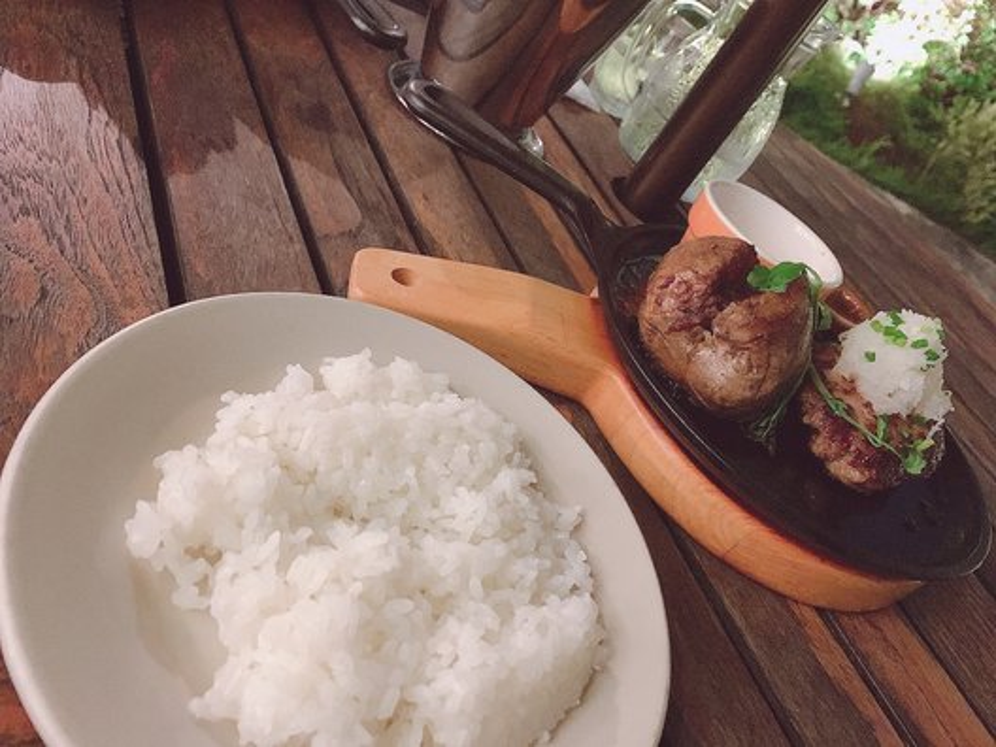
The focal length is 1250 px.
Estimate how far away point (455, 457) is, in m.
0.430
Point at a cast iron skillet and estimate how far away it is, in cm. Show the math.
Pixel: (717, 446)
Edges: (389, 72), (955, 576)
Size in the image = sqrt((955 - 389)^2 + (576 - 72)^2) = 758 px
Physical size ≈ 29.5 cm
Depth = focal length * physical size / size in the image = 1250 * 29.5 / 758 = 48.6 cm
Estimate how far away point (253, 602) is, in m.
0.370
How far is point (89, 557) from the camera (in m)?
0.367
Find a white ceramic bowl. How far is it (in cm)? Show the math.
Pixel: (761, 229)
Edges: (698, 197), (842, 270)
Size in the image = sqrt((842 - 698)^2 + (270 - 197)^2) = 161 px
Physical size ≈ 7.7 cm
Depth = focal length * physical size / size in the image = 1250 * 7.7 / 161 = 59.8 cm
